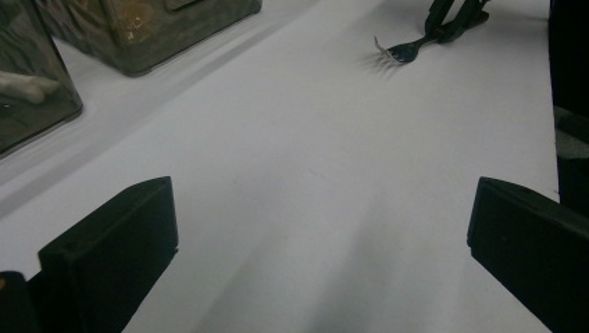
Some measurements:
Report the point-to-point distance between the fork at (403, 49) and point (236, 21). Roughly is fine. approximately 15 cm
am i right that point (122, 218) is further from camera than point (236, 21) no
Could you estimate how far the fork at (403, 49) is from the camera? Roughly is fine. approximately 27 cm
dist point (354, 308) to point (385, 154)? Roughly is fine. approximately 9 cm
Work out how far point (385, 154) is from the camera's viewpoint. Roughly is fine. approximately 19 cm
Is point (192, 203) in front of point (210, 33), as seen from the camera? yes
